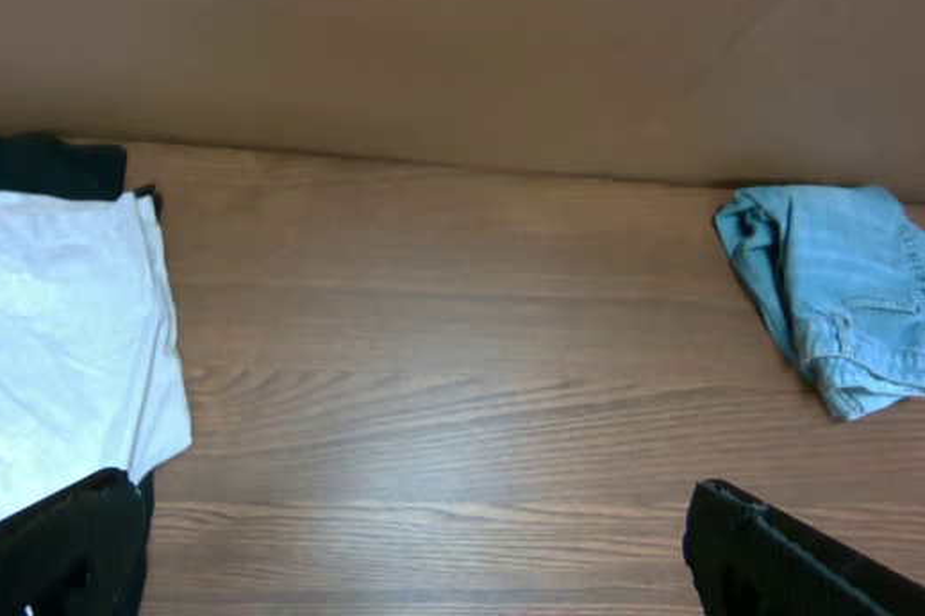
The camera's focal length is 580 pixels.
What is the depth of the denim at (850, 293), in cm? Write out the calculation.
Actual span ≈ 25.2 cm
Edge pixels: (802, 187), (899, 399)
Span in pixels = √((899 - 802)² + (399 - 187)²) = 233 px
Depth = focal length · actual span / span in pixels = 580 · 25.2 / 233 = 62.7 cm
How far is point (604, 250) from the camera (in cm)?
67.0
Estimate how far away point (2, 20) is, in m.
0.467
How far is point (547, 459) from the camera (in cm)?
56.4
